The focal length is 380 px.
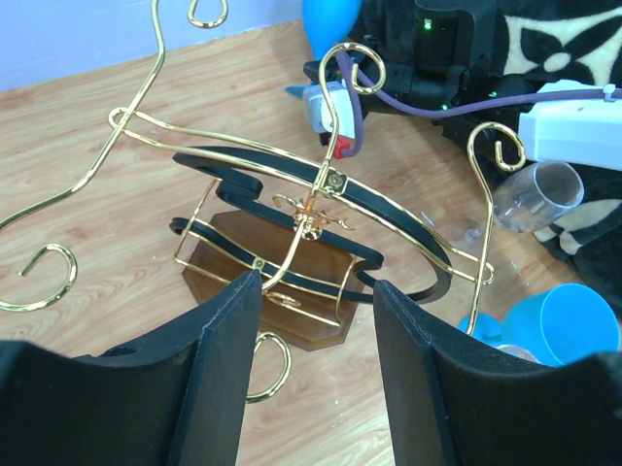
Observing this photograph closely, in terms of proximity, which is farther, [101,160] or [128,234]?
[128,234]

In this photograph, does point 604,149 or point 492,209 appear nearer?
point 492,209

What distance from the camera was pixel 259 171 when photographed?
0.728ft

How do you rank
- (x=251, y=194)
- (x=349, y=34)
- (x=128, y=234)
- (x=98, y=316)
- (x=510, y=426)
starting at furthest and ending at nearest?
1. (x=349, y=34)
2. (x=128, y=234)
3. (x=98, y=316)
4. (x=251, y=194)
5. (x=510, y=426)

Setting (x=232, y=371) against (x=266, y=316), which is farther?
(x=266, y=316)

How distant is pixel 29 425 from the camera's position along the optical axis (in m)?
0.036

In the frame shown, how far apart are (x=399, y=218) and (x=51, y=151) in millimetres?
496

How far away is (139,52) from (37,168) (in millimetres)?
224

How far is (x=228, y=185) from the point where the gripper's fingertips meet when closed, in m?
0.145

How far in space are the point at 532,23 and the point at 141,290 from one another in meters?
0.550

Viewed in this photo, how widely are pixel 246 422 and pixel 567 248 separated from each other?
0.471 m

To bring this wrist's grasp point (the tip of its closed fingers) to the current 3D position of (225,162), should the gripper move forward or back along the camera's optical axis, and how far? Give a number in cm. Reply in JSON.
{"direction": "forward", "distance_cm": 7.8}

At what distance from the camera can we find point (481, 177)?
0.282 meters

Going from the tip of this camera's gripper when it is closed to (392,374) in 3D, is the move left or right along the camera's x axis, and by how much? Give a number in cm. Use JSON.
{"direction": "right", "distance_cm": 2.2}

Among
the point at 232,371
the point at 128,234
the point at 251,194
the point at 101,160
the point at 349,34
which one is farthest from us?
the point at 349,34

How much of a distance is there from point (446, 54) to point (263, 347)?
37.3cm

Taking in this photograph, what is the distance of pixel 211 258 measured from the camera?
476 millimetres

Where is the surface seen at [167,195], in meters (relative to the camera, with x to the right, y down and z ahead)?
(-0.199, -0.055, 0.505)

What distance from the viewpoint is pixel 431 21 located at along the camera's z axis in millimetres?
339

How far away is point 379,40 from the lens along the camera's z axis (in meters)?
0.481

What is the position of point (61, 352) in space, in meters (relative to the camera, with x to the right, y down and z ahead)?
(-0.289, 0.132, 0.424)

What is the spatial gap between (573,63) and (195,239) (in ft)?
1.592

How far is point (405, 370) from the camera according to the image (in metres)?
0.092

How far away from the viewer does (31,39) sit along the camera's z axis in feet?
1.565

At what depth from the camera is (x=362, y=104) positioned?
0.431 metres

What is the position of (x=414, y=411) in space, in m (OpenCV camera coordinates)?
(0.022, 0.039, 0.084)

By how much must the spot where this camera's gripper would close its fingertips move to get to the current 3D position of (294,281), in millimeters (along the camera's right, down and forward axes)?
(-26, 36, 315)
